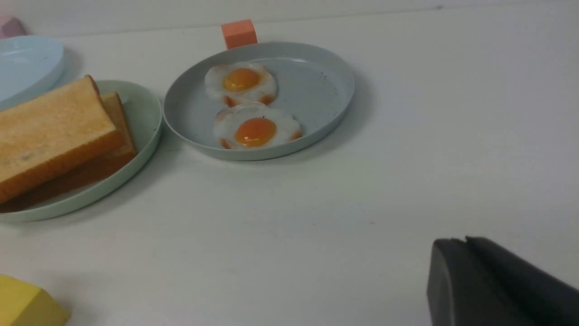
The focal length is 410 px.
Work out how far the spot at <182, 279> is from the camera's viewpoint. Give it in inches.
roughly 10.9 in
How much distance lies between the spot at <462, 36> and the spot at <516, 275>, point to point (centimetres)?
roughly 44.1 cm
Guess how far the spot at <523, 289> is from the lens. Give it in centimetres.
roughly 8.6 cm
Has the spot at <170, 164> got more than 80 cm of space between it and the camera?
no
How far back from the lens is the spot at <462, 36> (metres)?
roughly 0.470 m
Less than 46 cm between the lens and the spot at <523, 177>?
yes
